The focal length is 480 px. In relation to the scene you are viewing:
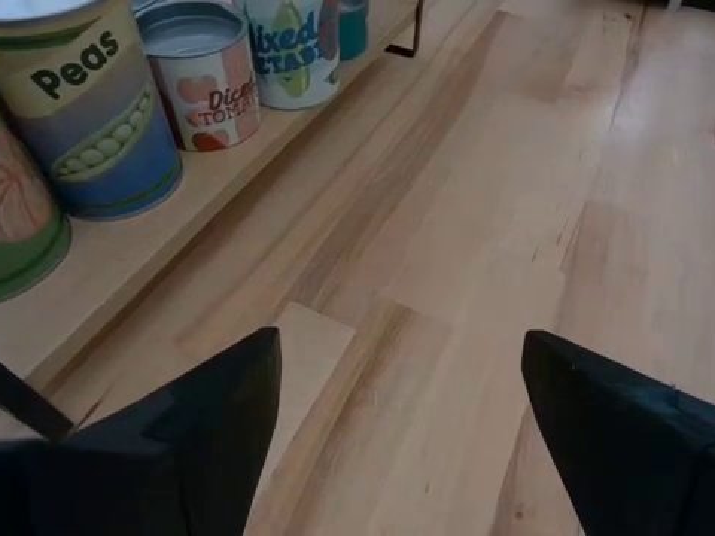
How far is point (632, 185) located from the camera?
34.5cm

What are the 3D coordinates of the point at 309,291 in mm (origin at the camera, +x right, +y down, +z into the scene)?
(-28, 14, 281)

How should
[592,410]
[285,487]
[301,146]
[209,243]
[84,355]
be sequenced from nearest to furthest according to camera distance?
1. [592,410]
2. [285,487]
3. [84,355]
4. [209,243]
5. [301,146]

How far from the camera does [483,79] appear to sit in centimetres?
43.2

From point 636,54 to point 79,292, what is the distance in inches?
20.57

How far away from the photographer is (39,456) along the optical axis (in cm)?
3.7

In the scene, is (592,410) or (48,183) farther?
(48,183)

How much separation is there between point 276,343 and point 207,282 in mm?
195

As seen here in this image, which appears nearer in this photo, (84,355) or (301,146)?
(84,355)

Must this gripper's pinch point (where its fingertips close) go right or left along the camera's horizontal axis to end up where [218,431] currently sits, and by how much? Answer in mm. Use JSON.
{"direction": "left", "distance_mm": 33}

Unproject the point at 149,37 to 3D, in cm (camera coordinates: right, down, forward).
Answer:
(-11.2, -12.4, 26.2)

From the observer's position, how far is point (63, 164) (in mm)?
227

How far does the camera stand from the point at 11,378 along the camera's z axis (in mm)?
192

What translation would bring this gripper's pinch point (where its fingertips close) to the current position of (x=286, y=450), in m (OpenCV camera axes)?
(-0.045, 0.064, 0.115)

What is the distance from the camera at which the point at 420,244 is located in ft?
1.00

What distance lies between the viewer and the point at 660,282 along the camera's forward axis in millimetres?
290

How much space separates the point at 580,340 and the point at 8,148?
0.947ft

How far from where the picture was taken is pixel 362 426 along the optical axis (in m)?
0.23

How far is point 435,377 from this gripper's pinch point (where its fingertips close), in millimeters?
147

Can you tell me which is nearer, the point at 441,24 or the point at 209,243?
the point at 209,243

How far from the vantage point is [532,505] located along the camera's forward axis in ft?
0.69

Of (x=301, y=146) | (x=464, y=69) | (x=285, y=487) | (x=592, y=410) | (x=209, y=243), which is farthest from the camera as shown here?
(x=464, y=69)

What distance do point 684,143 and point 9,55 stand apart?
44.0 centimetres

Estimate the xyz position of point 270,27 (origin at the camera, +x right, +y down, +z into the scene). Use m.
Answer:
(-0.050, -0.139, 0.280)

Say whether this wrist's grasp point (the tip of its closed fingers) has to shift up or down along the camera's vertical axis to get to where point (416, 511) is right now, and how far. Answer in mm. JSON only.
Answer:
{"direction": "down", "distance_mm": 86}

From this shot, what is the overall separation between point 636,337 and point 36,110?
0.32 metres

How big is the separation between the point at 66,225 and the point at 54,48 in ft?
0.28
